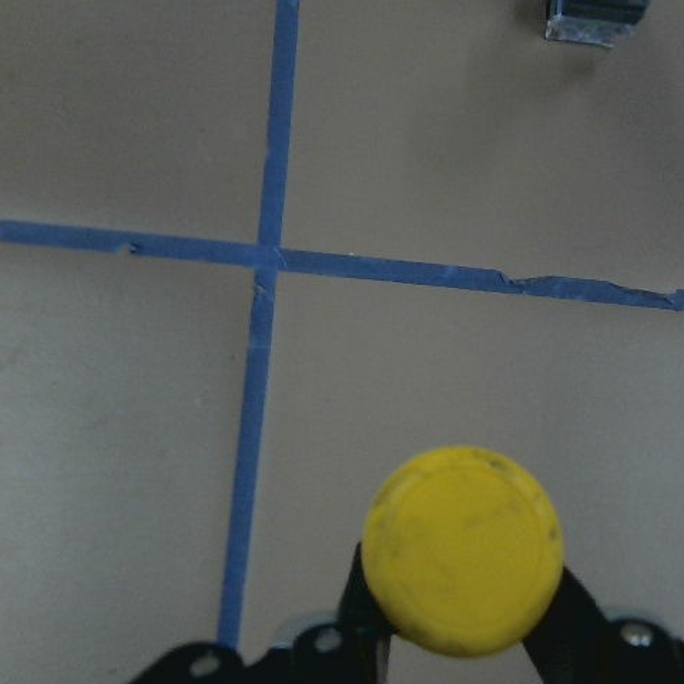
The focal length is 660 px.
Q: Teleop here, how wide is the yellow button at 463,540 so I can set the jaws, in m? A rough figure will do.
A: Approx. 0.04 metres.
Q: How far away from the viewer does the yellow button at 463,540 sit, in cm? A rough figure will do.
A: Approx. 13 centimetres.
